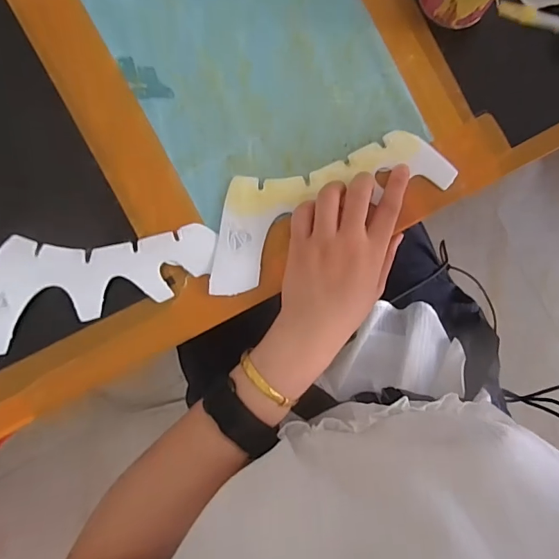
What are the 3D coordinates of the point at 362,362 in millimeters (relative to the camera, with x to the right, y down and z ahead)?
(92, 87, 465)

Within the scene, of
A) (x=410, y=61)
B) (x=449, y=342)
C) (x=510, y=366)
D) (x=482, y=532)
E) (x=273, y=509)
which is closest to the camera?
(x=482, y=532)

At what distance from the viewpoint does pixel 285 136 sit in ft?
1.15

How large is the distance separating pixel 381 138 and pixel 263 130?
0.10m

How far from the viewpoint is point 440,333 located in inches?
19.10

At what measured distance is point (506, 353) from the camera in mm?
1051

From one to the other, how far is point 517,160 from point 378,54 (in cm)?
15.1

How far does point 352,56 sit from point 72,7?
23.0 cm

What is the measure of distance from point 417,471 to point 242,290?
0.18 metres

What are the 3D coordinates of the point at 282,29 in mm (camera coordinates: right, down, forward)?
(3, -212, 344)

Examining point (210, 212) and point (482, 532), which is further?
point (210, 212)

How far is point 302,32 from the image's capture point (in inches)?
13.44

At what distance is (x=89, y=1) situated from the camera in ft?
1.16

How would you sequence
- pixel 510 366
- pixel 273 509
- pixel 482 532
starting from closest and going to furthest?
pixel 482 532
pixel 273 509
pixel 510 366

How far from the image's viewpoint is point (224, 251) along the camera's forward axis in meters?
0.36

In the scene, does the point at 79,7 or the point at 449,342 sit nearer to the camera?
the point at 79,7

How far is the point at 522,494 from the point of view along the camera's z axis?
22.7 cm

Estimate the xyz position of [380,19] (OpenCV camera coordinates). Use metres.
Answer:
(0.086, -0.223, 0.337)

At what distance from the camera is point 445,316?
0.52 metres

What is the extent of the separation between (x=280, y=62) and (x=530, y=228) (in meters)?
0.98

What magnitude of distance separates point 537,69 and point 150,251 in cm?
37.1

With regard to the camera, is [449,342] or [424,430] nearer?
[424,430]

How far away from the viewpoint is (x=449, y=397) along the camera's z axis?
334 mm
